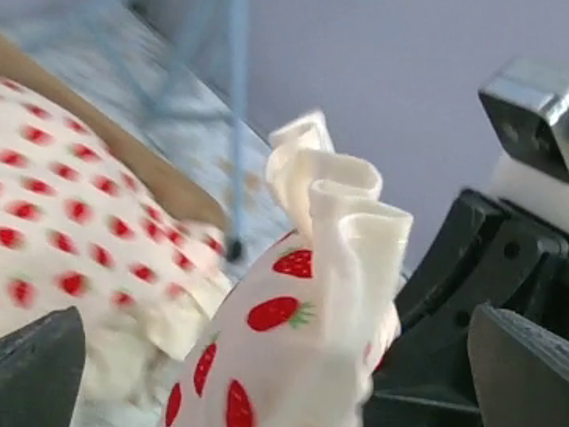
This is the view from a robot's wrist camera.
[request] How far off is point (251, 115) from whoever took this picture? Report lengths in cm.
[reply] Approximately 95.3 cm.
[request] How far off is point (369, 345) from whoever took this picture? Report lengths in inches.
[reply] Approximately 6.2 in.
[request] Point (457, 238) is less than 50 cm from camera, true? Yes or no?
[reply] Yes.
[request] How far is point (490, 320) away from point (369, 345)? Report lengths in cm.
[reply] Approximately 3.2 cm.
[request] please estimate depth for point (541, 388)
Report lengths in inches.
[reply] Approximately 4.2 in.
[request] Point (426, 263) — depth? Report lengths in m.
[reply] Approximately 0.280 m.
